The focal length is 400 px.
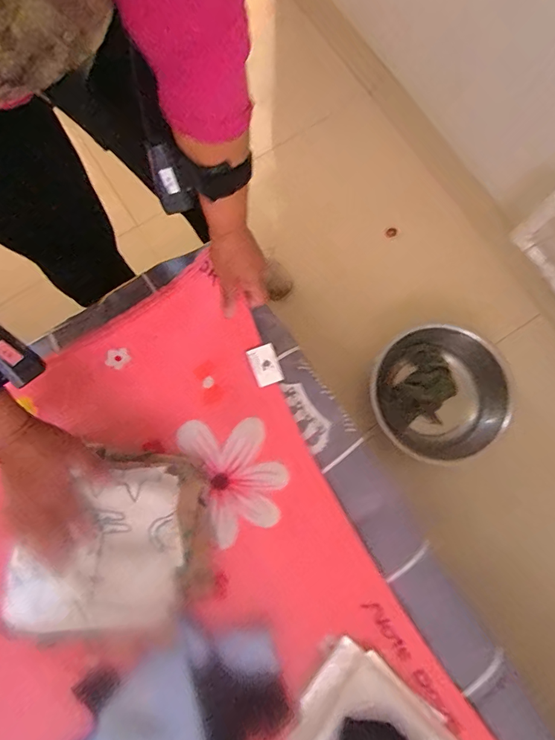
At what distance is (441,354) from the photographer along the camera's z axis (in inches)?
40.03

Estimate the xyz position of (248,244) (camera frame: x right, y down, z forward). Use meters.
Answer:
(-0.036, -0.153, 0.493)

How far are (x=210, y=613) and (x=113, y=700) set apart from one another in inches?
5.21

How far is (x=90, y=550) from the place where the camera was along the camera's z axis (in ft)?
1.434

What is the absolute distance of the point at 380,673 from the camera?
479 millimetres

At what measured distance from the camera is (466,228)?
1110mm

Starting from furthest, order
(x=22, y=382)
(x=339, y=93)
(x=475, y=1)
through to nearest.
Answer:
(x=339, y=93)
(x=475, y=1)
(x=22, y=382)

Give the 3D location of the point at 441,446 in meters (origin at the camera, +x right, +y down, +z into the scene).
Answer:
(0.384, 0.180, 0.947)

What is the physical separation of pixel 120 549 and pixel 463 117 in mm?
1158

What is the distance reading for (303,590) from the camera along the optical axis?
510 millimetres

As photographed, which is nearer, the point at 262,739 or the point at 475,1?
the point at 262,739

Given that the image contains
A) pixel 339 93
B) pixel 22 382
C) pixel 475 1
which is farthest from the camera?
pixel 339 93

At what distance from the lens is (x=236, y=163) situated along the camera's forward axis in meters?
0.399

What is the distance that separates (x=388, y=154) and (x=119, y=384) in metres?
1.073

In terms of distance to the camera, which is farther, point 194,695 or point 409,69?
point 409,69

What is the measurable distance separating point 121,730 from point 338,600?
0.279 m

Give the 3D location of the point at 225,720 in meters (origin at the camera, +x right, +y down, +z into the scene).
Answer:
(-0.061, 0.412, 0.475)

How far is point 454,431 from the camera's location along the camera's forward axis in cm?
95.0

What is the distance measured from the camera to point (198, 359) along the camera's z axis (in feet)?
1.721

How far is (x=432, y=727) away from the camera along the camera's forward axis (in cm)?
46.0

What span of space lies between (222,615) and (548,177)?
3.426ft

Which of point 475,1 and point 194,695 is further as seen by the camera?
point 475,1

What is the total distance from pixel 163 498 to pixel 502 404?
32.00 inches
